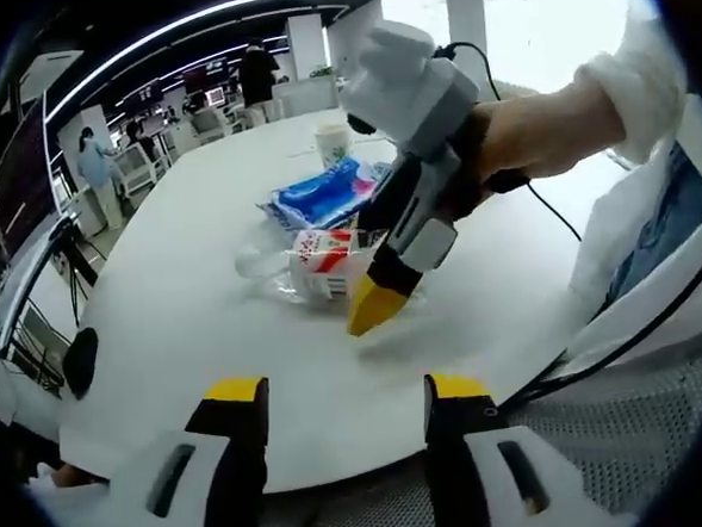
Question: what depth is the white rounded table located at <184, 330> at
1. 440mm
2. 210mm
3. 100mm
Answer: 2. 210mm

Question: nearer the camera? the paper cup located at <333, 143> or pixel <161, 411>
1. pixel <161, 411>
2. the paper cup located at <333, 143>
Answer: 1. pixel <161, 411>

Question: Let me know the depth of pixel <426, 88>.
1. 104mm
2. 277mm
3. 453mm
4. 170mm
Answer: 1. 104mm

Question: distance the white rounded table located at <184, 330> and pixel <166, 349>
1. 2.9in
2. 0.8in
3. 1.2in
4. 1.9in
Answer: 3. 1.2in

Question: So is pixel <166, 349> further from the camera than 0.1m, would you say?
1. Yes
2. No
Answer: 1. Yes

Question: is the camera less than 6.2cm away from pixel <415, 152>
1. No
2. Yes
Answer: 1. No

